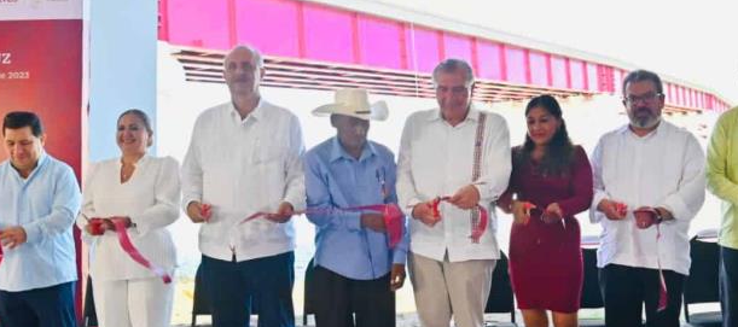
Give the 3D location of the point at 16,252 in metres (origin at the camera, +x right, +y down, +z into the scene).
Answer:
(-1.41, 0.36, 3.35)

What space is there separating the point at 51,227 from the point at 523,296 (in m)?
1.93

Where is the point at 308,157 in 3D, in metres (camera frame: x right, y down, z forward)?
(-0.24, -0.02, 3.19)

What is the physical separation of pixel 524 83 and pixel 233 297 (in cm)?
813

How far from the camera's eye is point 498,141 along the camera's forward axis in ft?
10.1

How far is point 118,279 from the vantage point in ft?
10.4

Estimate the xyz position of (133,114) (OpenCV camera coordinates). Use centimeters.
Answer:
(-95, -20, 332)

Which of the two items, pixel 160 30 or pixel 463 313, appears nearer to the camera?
pixel 463 313

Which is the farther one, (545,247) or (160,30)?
(160,30)

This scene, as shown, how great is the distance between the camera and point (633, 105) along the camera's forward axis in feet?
9.96

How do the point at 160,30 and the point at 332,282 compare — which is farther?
the point at 160,30

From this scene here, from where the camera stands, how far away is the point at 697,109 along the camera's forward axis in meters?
12.7

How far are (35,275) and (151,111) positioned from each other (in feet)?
8.33

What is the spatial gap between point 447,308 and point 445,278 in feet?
0.39

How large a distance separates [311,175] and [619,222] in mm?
1215

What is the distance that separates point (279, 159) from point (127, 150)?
2.05ft

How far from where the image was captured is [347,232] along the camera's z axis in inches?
123

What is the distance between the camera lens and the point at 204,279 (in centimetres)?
324

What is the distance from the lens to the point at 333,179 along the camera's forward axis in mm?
3142

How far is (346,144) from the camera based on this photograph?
3.17 meters

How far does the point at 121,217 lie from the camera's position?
3.20 metres
